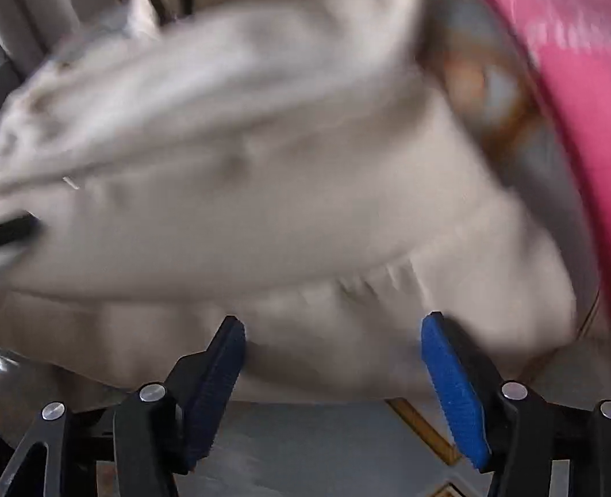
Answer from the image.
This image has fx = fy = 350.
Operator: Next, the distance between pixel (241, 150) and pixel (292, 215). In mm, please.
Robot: 49 mm
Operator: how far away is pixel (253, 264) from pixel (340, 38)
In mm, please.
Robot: 166 mm
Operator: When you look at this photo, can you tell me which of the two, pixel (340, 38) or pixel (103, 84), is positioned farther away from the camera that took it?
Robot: pixel (103, 84)
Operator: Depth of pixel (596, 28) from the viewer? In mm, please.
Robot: 176 mm
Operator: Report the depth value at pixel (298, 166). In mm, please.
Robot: 159 mm
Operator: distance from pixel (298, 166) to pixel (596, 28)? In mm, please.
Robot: 285 mm
